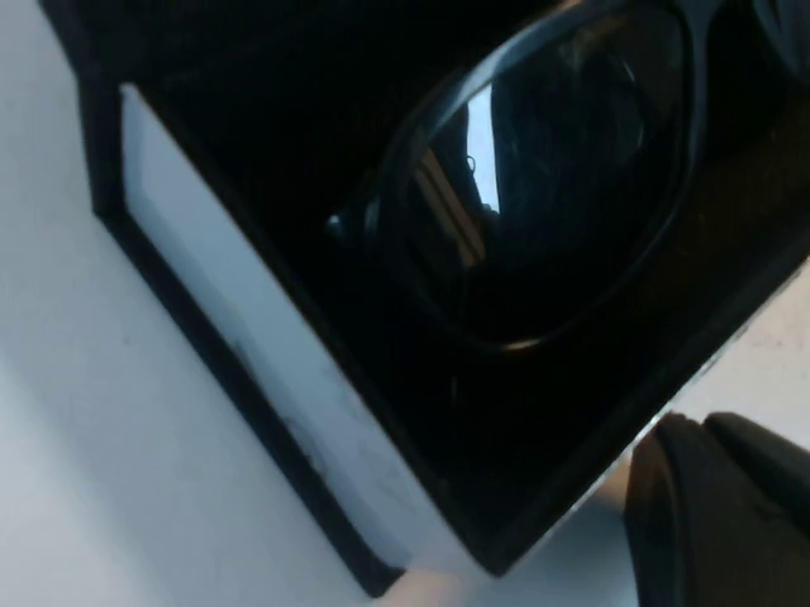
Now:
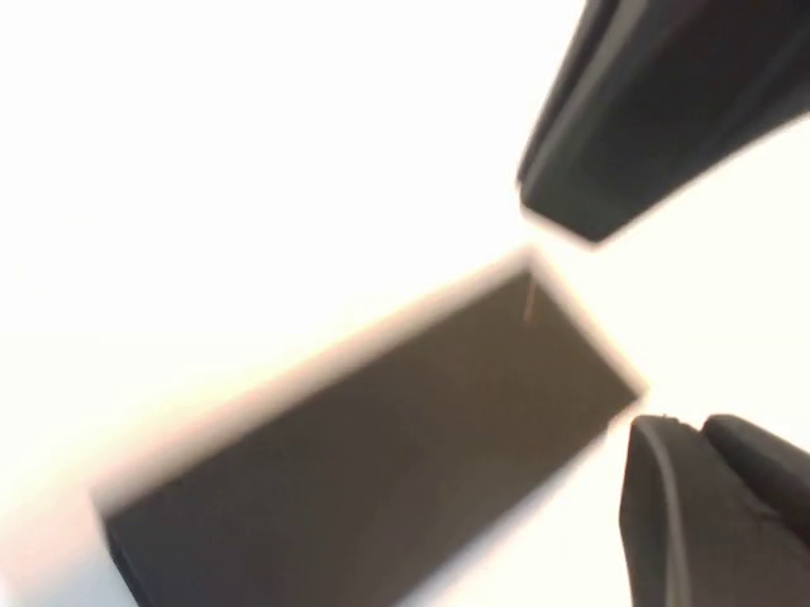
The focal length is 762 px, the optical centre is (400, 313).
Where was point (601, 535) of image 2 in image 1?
out of view
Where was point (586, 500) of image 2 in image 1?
out of view
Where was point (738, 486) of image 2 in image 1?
on the gripper
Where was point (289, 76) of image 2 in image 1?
out of view
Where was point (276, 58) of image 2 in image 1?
out of view
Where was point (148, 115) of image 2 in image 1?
out of view
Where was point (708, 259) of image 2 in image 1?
out of view
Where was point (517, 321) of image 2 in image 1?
out of view
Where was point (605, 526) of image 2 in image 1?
out of view
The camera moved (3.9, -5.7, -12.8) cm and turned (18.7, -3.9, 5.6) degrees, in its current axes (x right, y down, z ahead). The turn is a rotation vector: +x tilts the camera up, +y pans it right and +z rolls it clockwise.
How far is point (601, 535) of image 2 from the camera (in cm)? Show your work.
Match in image 1: out of view, so can't triangulate
Depth: about 27.6 cm
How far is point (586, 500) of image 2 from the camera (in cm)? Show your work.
Match in image 1: out of view, so can't triangulate
Depth: about 28.3 cm
